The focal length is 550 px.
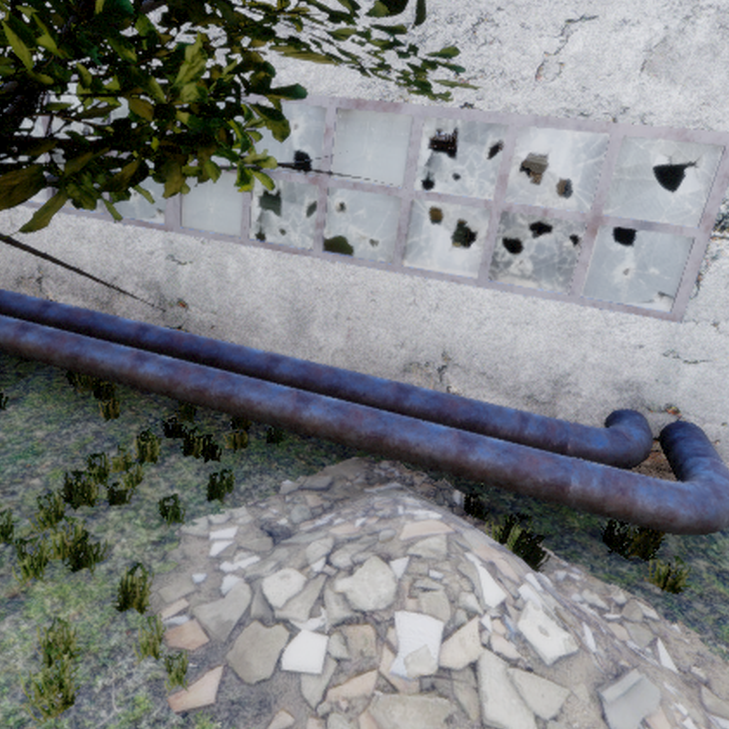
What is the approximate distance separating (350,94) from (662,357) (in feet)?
19.1

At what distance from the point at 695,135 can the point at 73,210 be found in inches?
390

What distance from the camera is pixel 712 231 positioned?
758 cm

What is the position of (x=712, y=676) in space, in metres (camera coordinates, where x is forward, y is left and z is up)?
(6.39, -3.41, -3.05)

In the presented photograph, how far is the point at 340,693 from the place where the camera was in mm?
5032

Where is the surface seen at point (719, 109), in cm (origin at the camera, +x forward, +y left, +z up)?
(701, -431, 317)

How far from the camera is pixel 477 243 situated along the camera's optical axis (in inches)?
712

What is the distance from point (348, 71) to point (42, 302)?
6605 millimetres

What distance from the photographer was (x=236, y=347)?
345 inches

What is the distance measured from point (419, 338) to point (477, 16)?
4.66 metres

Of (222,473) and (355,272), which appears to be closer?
(222,473)

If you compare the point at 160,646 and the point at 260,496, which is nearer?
the point at 160,646

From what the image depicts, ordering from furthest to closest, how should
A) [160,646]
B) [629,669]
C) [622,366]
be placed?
1. [622,366]
2. [629,669]
3. [160,646]

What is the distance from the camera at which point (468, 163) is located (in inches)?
722

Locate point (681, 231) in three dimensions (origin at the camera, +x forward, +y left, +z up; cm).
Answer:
(768, -413, 182)

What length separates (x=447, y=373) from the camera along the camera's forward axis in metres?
9.17

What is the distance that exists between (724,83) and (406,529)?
650 cm

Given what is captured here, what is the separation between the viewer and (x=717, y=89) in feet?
22.7

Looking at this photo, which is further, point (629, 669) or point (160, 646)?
point (629, 669)

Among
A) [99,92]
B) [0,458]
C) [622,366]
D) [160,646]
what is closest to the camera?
[99,92]

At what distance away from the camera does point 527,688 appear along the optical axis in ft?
17.0

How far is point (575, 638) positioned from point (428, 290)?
4.81m

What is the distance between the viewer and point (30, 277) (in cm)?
1039
